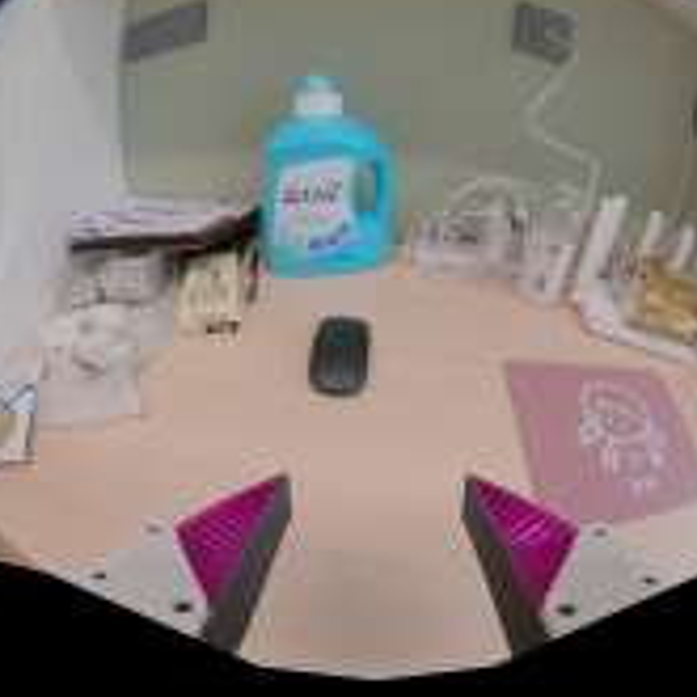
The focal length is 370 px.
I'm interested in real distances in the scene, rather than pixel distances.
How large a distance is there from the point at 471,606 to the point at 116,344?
41.0 centimetres

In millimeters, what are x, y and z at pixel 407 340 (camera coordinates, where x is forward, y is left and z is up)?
(417, -67, 10)

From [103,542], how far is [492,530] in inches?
11.47

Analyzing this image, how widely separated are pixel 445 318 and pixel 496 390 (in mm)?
124

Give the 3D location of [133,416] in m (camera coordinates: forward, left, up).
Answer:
(0.317, 0.215, -0.067)

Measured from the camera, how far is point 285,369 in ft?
1.235

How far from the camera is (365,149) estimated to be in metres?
0.412

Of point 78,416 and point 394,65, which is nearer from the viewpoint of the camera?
point 78,416

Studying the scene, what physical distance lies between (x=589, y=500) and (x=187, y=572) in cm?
32.2

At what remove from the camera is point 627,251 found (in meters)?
0.517

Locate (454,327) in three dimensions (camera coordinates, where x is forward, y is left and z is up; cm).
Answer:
(43.7, -12.8, 2.6)

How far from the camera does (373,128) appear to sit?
47.8cm

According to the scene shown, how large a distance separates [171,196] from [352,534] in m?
0.630

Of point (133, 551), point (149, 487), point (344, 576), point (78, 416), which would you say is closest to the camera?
point (133, 551)

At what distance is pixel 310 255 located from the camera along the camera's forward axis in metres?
0.487

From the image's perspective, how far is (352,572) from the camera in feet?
0.743

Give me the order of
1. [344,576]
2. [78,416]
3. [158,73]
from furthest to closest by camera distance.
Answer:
[158,73]
[78,416]
[344,576]

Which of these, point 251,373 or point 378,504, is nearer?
point 378,504

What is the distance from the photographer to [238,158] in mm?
533

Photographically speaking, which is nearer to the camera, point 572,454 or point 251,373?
point 572,454

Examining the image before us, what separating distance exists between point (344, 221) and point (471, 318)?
207 millimetres

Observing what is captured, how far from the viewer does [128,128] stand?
1.624ft

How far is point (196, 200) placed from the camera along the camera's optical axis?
575 mm
